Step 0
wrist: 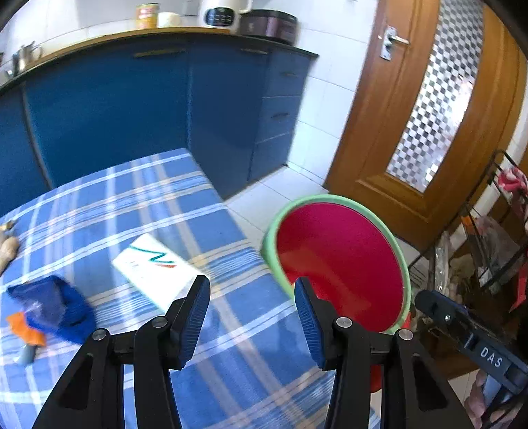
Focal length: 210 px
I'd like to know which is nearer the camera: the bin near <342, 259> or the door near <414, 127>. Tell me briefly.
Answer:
It's the bin.
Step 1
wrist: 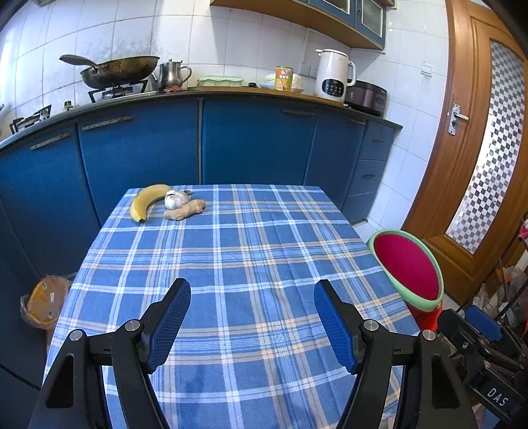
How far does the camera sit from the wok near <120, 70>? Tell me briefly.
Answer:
About 0.473 m from the camera.
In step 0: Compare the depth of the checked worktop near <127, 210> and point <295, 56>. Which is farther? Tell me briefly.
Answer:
That's point <295, 56>.
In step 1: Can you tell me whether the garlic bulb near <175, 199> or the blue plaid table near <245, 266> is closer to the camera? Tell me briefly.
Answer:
The blue plaid table sits closer.
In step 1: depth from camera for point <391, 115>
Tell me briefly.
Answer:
Roughly 1.164 m from the viewpoint.
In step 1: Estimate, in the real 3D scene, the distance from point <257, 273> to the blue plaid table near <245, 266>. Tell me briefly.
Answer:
About 0.024 m apart.
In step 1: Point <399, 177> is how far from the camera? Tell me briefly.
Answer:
The depth is 1.242 m.
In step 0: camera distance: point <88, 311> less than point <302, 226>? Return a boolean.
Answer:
True
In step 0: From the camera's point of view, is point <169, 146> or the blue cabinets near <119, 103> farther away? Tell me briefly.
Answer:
Point <169, 146> is deeper.
